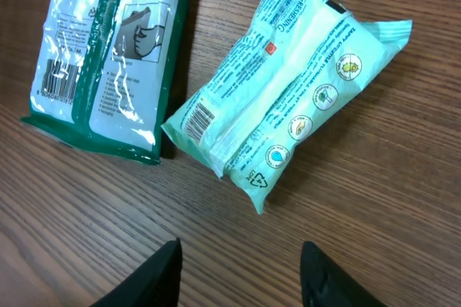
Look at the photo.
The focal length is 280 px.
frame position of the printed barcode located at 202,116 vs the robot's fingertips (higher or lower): higher
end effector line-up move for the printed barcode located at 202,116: left 22 mm, up 25 mm
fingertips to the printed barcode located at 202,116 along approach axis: 81 mm
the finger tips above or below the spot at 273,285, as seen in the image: above
